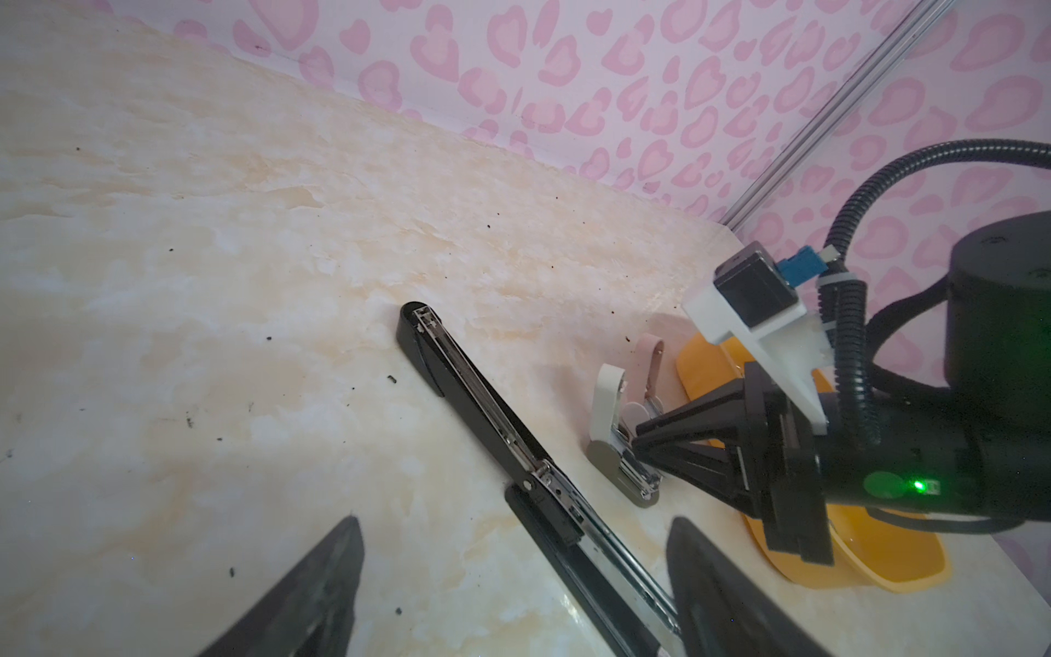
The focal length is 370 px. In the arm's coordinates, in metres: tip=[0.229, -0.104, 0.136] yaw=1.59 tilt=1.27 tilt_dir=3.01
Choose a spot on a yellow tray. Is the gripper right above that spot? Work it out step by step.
Yellow tray: pixel (917, 559)
Going straight down, the gripper lands at: (394, 622)
Offset right in the image ≈ 0.415 m
Offset up in the image ≈ 0.050 m
Image right, in the arm's axes = (cos(yaw), sin(yaw)) = (cos(1.59), sin(1.59)) = (-0.019, 1.000)
Image up, in the arm's axes = (-sin(yaw), cos(yaw)) = (-1.000, -0.019)
Move = offset right × image right + offset up × image up = 0.415 × (-0.019, 1.000) + 0.050 × (-1.000, -0.019) = (-0.058, 0.414) m
Goal = tip + move = (0.229, -0.104) + (-0.058, 0.414) = (0.171, 0.310) m
Distance to move = √((-0.058)² + 0.414²) = 0.418 m
Lined up (within 0.02 m)? 0.418 ≥ 0.02, so no
